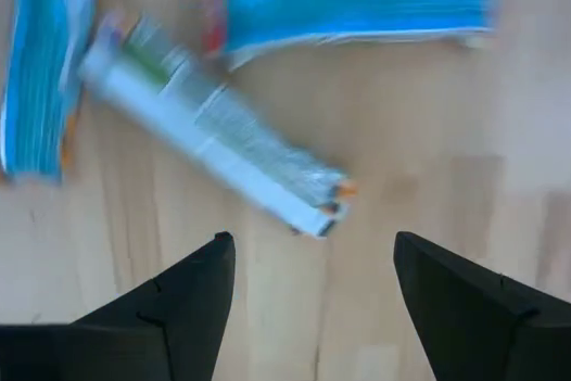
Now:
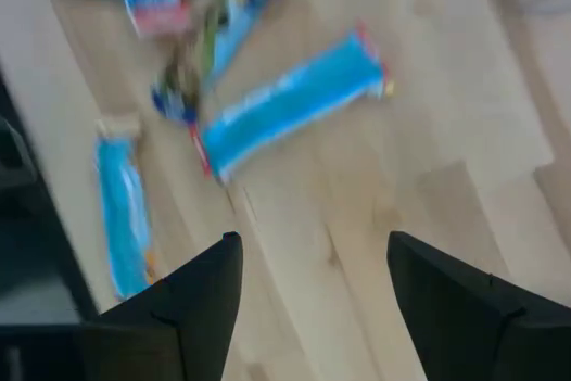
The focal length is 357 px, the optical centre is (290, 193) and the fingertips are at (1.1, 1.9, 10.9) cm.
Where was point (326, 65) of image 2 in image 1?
out of view
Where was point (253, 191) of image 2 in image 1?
[265, 93]
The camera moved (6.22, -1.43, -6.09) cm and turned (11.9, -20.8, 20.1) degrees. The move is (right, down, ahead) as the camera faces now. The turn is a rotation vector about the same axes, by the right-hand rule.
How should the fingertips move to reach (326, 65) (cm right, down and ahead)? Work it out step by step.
Same point in image 1: out of view, so can't triangulate
Estimated depth ≈ 19.3 cm
Right of the camera = (x - centre x) × depth / focal length = (326 - 290) × 19.3 / 357 = 1.9 cm
Down from the camera = (y - centre y) × depth / focal length = (65 - 193) × 19.3 / 357 = -6.9 cm
Offset = (right, down, depth) - fingertips = (1.9, -6.9, 19.3) - (1.1, 1.9, 10.9) = (0.8, -8.8, 8.4) cm
Between the fingers? no
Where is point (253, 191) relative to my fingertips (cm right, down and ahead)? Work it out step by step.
Same point in image 1: (265, 93)
Lens distortion: small
Corrected for the turn = (265, 93) rotated by (-11.9, 20.8, -20.1) degrees = (374, 159)
Disparity in x = 374 - 253 = 121 px
Pixels from centre = 374 - 290 = 84 px
Depth = (focal length × move right - pixels from centre × move ahead) / disparity = (357 × 6.22 - 84 × (-6.09)) / 121 = (2220.54 - (-511.56)) / 121 = 2732.1 / 121 = 22.6 cm
Right of the camera = (x - centre x) × depth / focal length = (253 - 290) × 22.6 / 357 = -2.3 cm
Down from the camera = (y - centre y) × depth / focal length = (191 - 193) × 22.6 / 357 = -0.1 cm
Offset = (right, down, depth) - fingertips = (-2.3, -0.1, 22.6) - (1.1, 1.9, 10.9) = (-3.4, -2.0, 11.7) cm
Between the fingers? no
